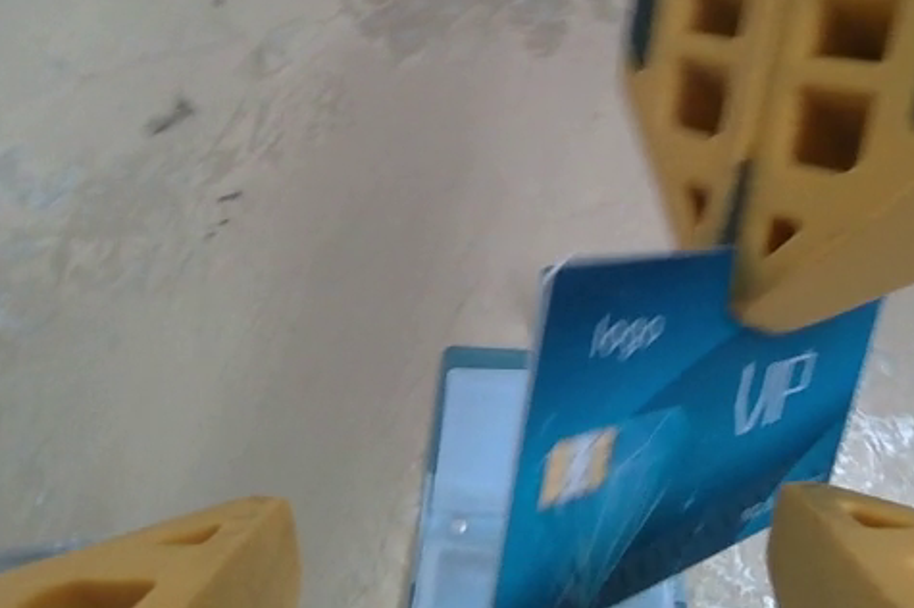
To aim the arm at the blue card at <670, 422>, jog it 0.8 inches to the right and 0.2 inches up.
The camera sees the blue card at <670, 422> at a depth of 4.0 inches.
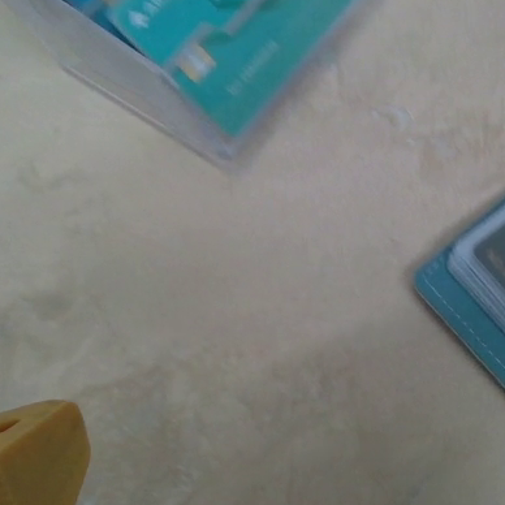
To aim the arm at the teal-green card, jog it 1.4 inches to the left and 2.5 inches up.
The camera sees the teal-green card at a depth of 7.1 inches.
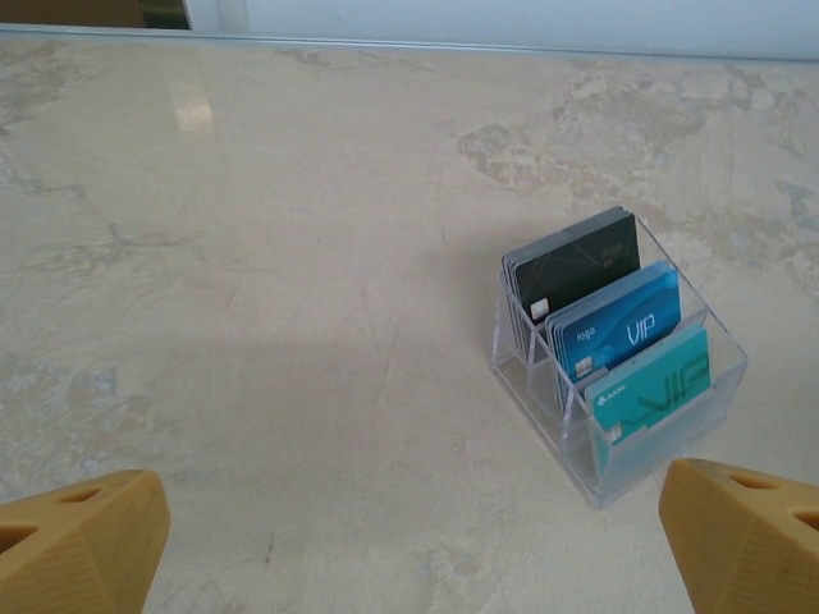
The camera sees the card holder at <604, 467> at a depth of 9.7 inches.
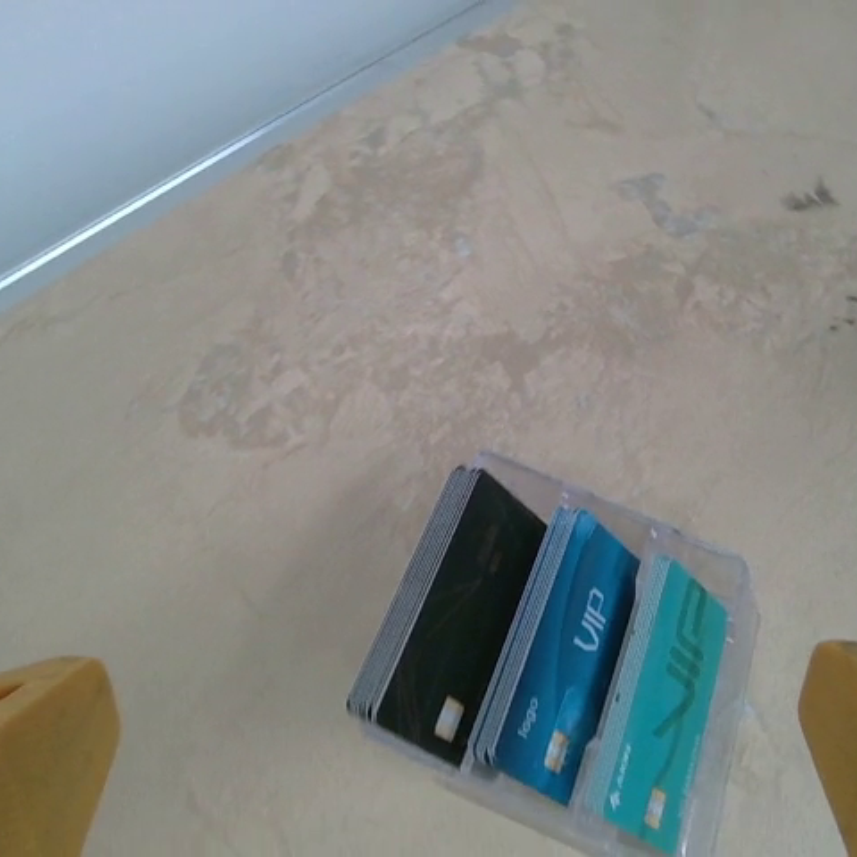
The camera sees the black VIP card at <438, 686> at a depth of 8.4 inches.
